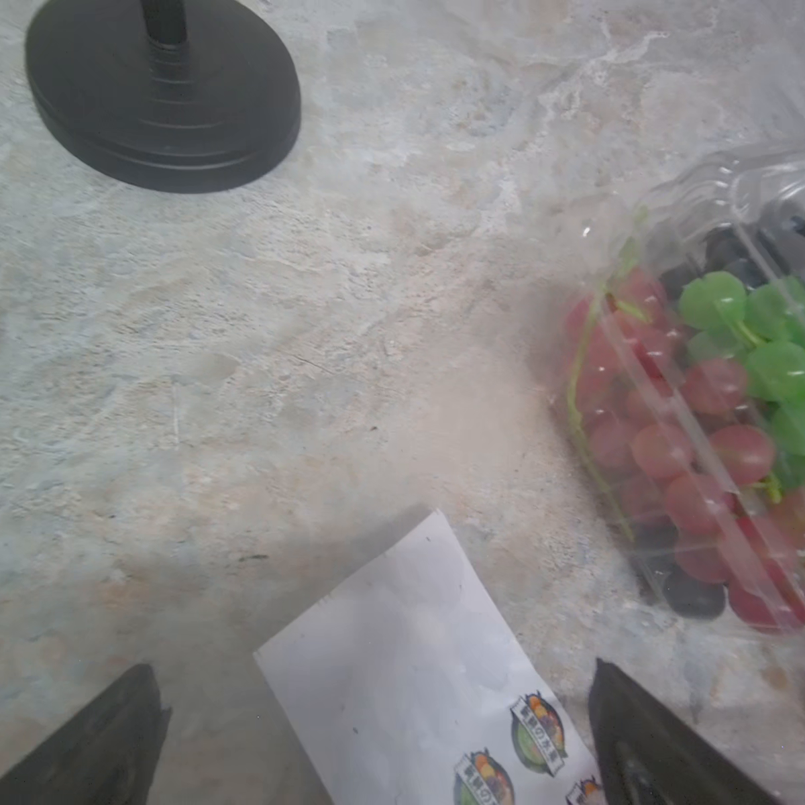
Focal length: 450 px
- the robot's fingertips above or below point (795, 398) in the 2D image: below
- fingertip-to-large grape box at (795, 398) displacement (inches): 5.2 right / 1.2 up / 2.7 forward
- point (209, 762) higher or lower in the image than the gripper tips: lower
